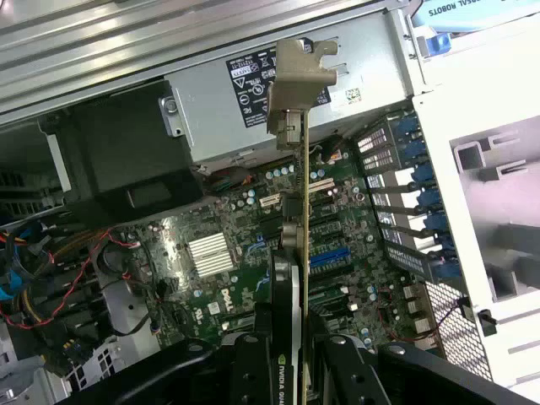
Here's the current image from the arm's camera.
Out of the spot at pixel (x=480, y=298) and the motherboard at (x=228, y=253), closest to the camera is the spot at pixel (x=480, y=298).
